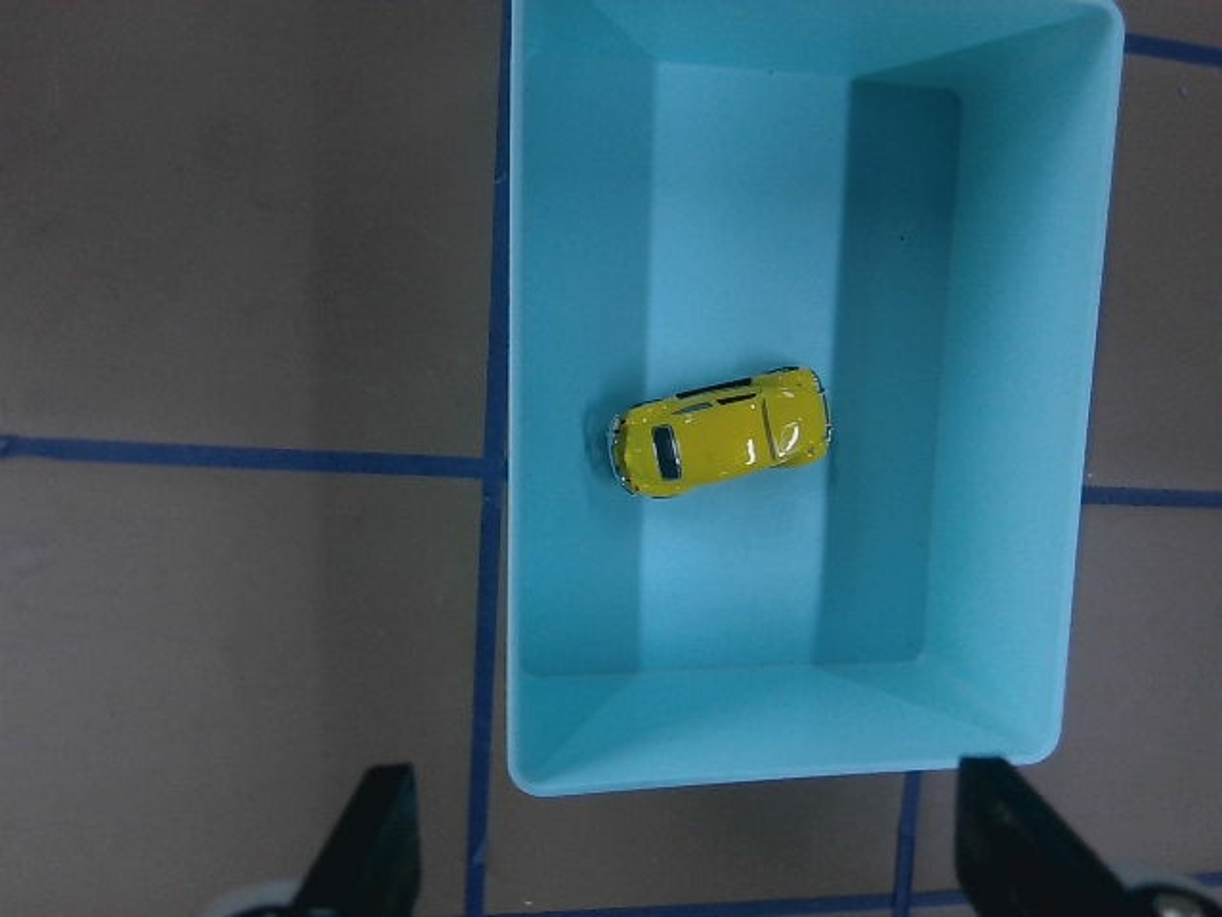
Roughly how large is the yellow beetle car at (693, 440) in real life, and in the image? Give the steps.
Physical size ≈ 10.5 cm
Opposite edges: (611, 460), (826, 408)
Size in the image = √((826 - 611)² + (460 - 408)²) = 221 px
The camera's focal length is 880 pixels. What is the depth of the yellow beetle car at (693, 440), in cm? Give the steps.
Distance from the camera = focal length × physical size / size in the image = 880 × 10.5 / 221 = 41.8 cm
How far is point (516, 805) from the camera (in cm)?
45.9
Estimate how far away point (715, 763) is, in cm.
36.2
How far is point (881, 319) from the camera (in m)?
0.46
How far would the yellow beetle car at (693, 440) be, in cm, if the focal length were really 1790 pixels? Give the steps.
Distance from the camera = focal length × physical size / size in the image = 1790 × 10.5 / 221 = 85.0 cm
